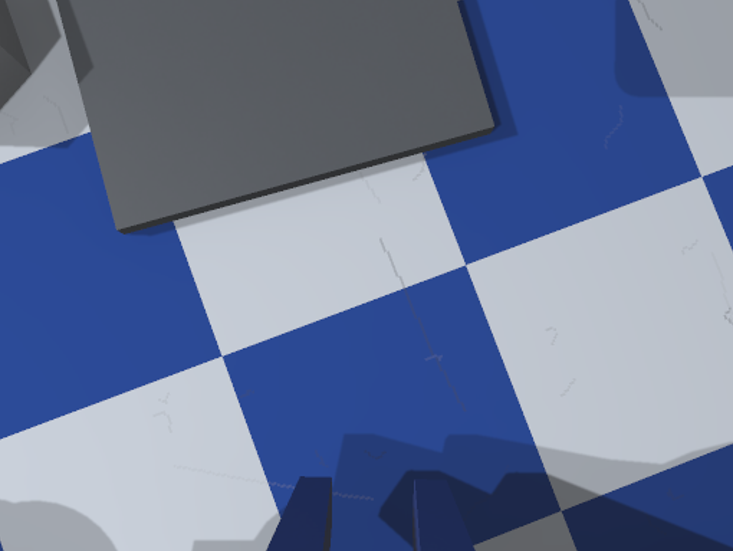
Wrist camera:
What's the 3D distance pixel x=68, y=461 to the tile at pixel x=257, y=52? 3.4 in.
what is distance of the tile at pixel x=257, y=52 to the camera 5.8 in.
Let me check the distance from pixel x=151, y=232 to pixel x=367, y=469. 2.5 in.
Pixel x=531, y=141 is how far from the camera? 5.9 in.
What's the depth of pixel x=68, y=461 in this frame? 5.5 in.
